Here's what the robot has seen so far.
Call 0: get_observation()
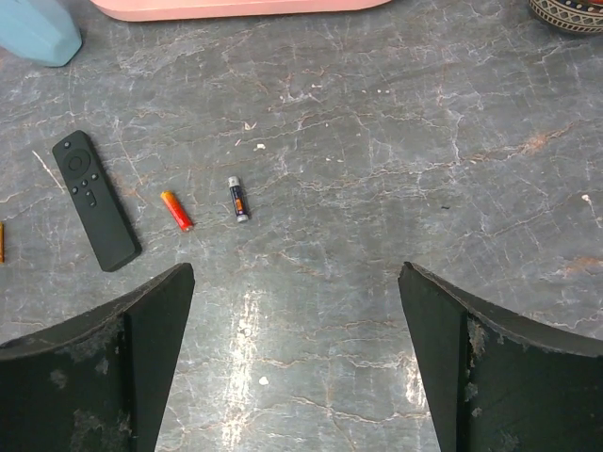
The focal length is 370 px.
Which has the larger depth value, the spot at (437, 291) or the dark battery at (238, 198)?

I think the dark battery at (238, 198).

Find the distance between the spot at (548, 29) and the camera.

31.1 cm.

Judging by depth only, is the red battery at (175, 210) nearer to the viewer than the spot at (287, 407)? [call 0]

no

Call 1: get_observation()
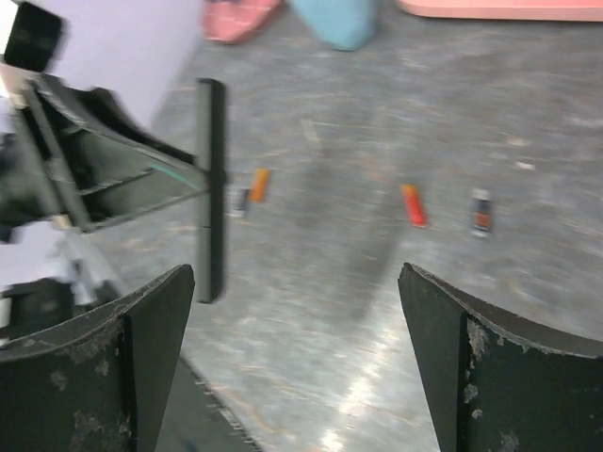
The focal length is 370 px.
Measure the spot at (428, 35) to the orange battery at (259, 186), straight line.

Just about 25.9 cm.

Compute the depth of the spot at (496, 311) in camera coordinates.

About 9.4 cm.

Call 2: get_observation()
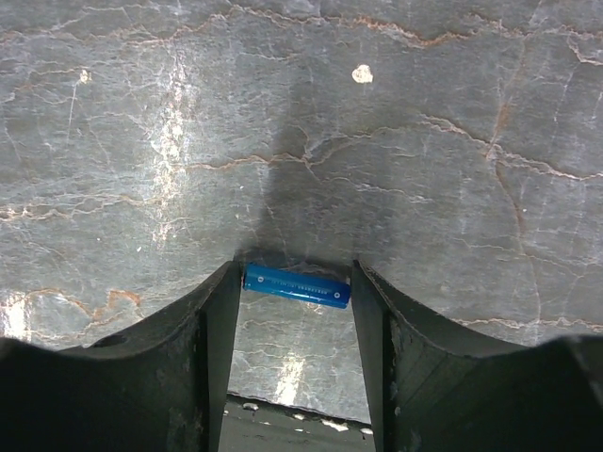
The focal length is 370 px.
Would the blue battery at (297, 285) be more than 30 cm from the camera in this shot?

no

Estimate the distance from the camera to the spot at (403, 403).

Estimated at 8.1 cm.

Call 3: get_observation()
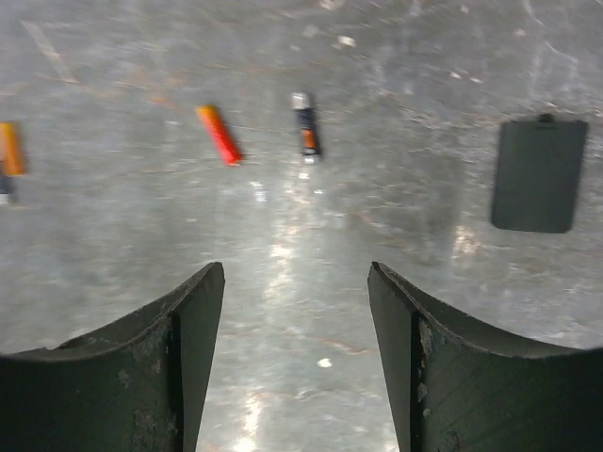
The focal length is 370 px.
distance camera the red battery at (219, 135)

Approximately 23.8 cm.

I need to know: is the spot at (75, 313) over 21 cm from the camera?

yes

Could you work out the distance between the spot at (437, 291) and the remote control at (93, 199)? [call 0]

It comes to 33.8 cm.

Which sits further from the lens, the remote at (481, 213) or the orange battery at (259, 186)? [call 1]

The orange battery lies farther out.

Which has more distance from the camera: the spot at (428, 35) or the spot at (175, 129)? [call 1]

I think the spot at (175, 129).

